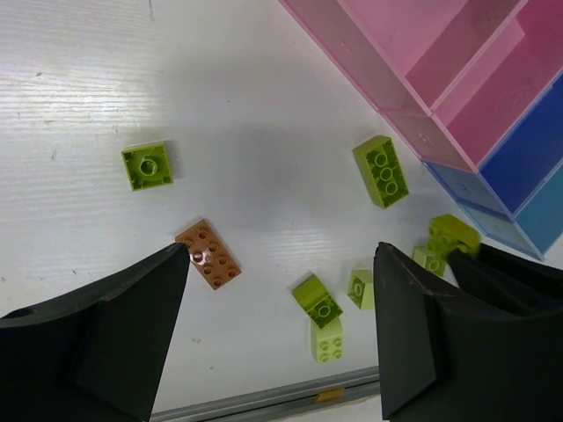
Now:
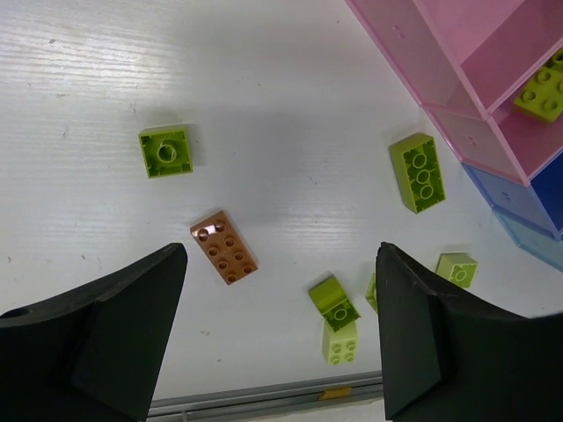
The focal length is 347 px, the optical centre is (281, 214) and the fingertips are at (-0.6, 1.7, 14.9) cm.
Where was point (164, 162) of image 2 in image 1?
[146, 176]
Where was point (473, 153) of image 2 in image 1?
[428, 149]
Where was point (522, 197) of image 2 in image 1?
[476, 185]
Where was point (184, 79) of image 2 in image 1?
[160, 101]
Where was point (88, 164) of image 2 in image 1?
[76, 183]
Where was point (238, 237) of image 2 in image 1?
[220, 243]
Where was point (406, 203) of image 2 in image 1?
[374, 200]
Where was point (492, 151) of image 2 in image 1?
[442, 145]
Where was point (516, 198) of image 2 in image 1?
[472, 187]
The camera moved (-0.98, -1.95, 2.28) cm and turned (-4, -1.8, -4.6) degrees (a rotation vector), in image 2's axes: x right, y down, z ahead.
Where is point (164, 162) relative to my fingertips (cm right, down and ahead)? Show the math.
In image 1: (146, 176)
Lens distortion: small
Without the rotation = (146, 176) rotated by (4, 1.8, 4.6) degrees = (161, 142)
Parallax in y = 142 - 162 = -20 px
Pixels from centre = 142 - 214 = -72 px
Depth = (focal length * move down - pixels from centre * move ahead) / parallax = (347 * (-1.95) - (-72) * 2.28) / (-20) = (-676.65 - (-164.16)) / (-20) = -512.49 / (-20) = 25.6 cm
Right of the camera = (x - centre x) * depth / focal length = (164 - 281) * 25.6 / 347 = -8.6 cm
Down from the camera = (y - centre y) * depth / focal length = (162 - 214) * 25.6 / 347 = -3.8 cm
From the fingertips = (right, down, depth) - fingertips = (-8.6, -3.8, 25.6) - (-0.6, 1.7, 14.9) = (-8.0, -5.5, 10.7) cm
Between the fingers? no
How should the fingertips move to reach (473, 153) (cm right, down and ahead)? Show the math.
In image 1: (428, 149)
Lens distortion: small
Without the rotation = (428, 149) rotated by (4, 1.8, 4.6) degrees = (449, 135)
Parallax in x = 449 - 473 = -24 px
Pixels from centre = 449 - 281 = 168 px
Depth = (focal length * move right - pixels from centre * move ahead) / parallax = (347 * (-0.98) - 168 * 2.28) / (-24) = (-340.06 - 383.04) / (-24) = -723.1 / (-24) = 30.1 cm
Right of the camera: about 16.9 cm
Down from the camera: about -5.3 cm
From the fingertips = (right, down, depth) - fingertips = (16.9, -5.3, 30.1) - (-0.6, 1.7, 14.9) = (17.5, -7.0, 15.2) cm
Between the fingers? no
